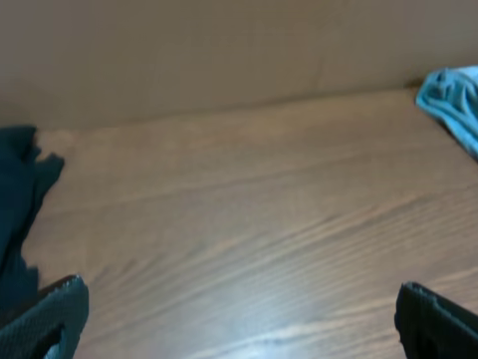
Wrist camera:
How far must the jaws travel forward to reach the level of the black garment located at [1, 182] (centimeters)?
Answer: approx. 28.2 centimeters
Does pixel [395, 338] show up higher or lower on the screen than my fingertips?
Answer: lower
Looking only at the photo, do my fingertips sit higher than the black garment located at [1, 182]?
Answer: no
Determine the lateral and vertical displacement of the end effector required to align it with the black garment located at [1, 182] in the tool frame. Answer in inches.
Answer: 11.9 inches to the left / 4.1 inches down
